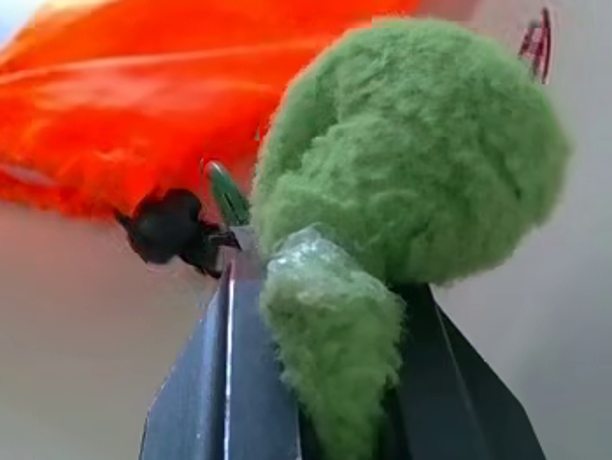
the depth at the point at [453, 222]? Report lengths in inches. No need to be exact. Leave out the unit.
3
distance from the point at [441, 137] to the point at [85, 65]? Report lengths in inches. No need to be exact. Leave out the unit.
7
Looking at this photo, what's the depth of the point at [139, 299]? Report lengths in inches. No need to be exact. Leave out the unit.
7
Would the point at [85, 65] be farther from the viewpoint than the fuzzy green coil at [402, 181]? Reply YES or NO.
YES.
Need the closer of the point at [546, 107] and the point at [64, 181] to the camera.
point at [546, 107]
In this picture, how far from the camera is the point at [55, 60]? Report lengths in inches. No need to be exact. Leave out the unit.
9
